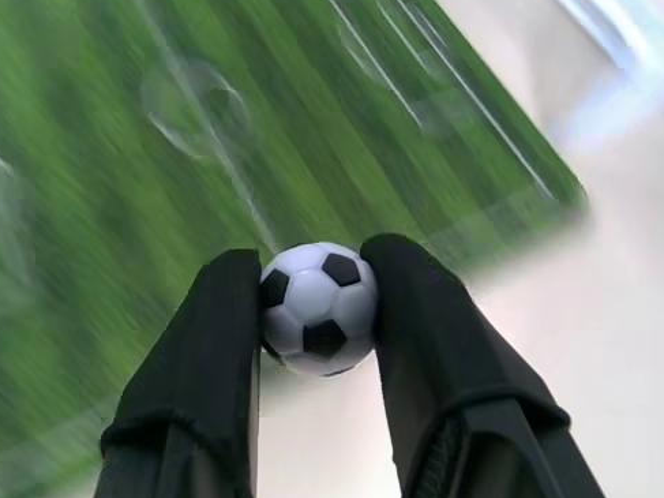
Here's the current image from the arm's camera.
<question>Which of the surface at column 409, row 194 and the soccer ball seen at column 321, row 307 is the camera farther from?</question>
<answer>The surface at column 409, row 194.</answer>
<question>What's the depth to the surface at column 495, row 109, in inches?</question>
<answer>Around 9.1in.</answer>
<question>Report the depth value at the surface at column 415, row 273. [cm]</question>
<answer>Around 8.2cm.</answer>
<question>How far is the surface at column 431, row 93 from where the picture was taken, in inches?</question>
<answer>Around 9.0in.</answer>
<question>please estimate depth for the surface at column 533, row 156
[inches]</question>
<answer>Around 8.8in.</answer>
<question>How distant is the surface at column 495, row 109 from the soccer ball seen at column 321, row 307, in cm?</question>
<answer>Around 17.7cm.</answer>
